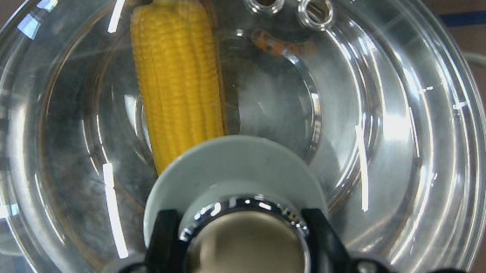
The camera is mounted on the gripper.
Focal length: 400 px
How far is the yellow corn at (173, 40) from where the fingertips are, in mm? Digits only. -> 111
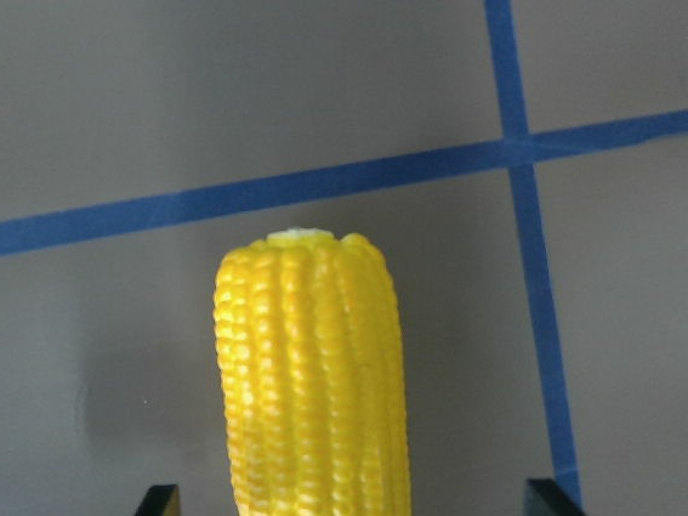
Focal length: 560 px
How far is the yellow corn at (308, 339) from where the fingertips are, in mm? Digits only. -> 53
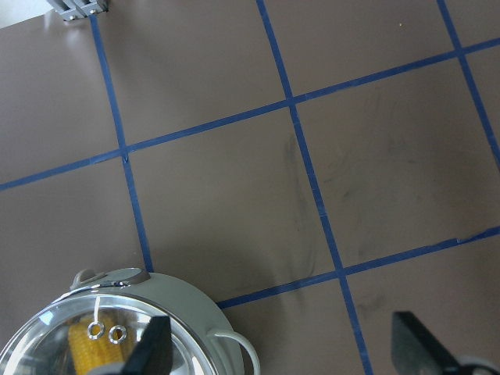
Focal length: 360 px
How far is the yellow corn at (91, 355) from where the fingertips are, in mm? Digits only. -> 334
